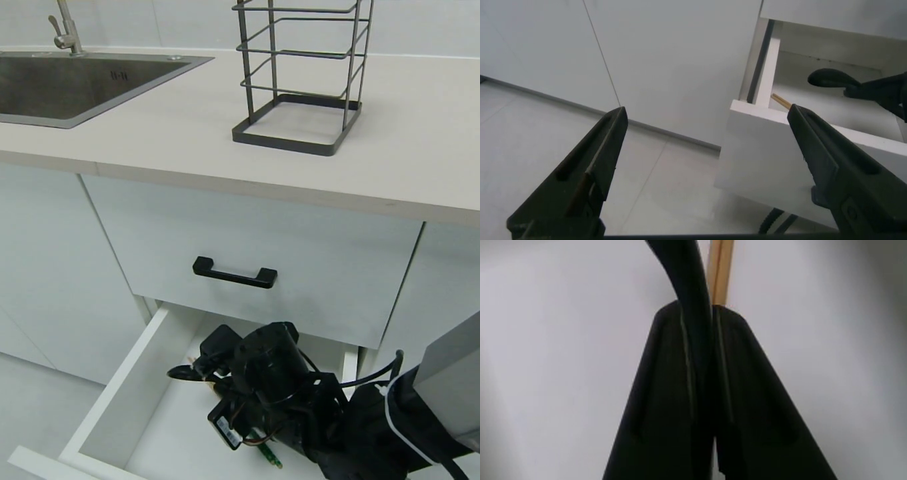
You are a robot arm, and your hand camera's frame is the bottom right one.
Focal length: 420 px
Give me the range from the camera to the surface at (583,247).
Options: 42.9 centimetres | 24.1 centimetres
24.1 centimetres

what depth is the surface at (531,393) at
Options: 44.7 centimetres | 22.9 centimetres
22.9 centimetres

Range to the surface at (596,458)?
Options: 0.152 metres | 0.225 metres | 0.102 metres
0.225 metres

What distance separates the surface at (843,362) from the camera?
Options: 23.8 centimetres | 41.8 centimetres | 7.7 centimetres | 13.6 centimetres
23.8 centimetres

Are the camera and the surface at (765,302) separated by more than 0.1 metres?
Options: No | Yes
Yes

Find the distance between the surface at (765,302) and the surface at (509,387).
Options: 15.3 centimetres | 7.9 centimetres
15.3 centimetres

